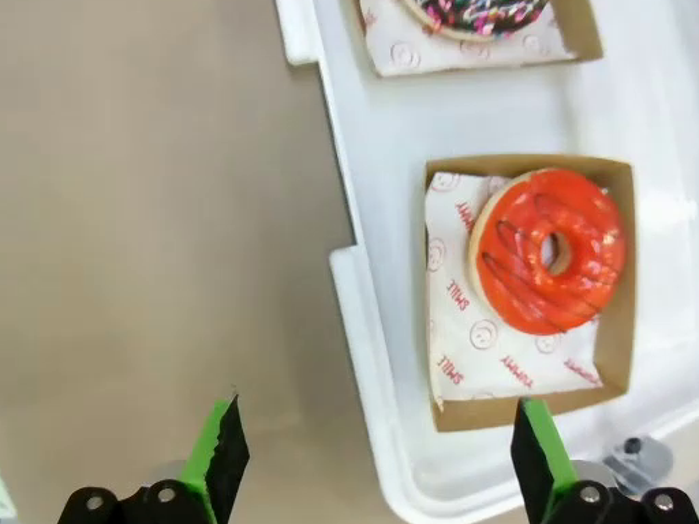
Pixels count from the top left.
<question>Report the depth value at the point at 58,145.</question>
<answer>24.6 centimetres</answer>
<question>need distance the point at 231,389 to the point at 127,298</question>
<answer>7.8 centimetres</answer>
<question>Which is the far one, the point at 636,401 or the point at 127,298?</question>
<answer>the point at 636,401</answer>
<question>What's the distance from my viewpoint to the point at 279,188?</question>
<answer>26.4 centimetres</answer>
<question>Estimate the camera's range to the point at 333,234.</question>
<answer>26.9 centimetres</answer>
